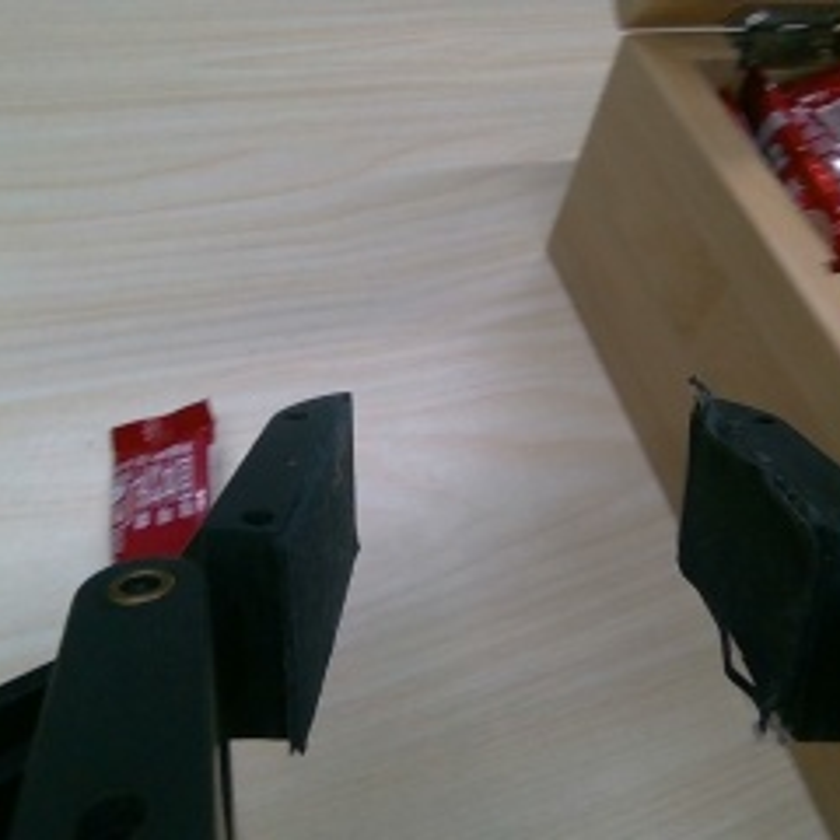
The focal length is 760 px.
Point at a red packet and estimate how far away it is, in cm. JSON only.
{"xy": [155, 477], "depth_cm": 17.5}
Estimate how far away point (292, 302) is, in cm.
21.8
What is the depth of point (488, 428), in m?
0.205
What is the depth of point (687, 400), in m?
0.186
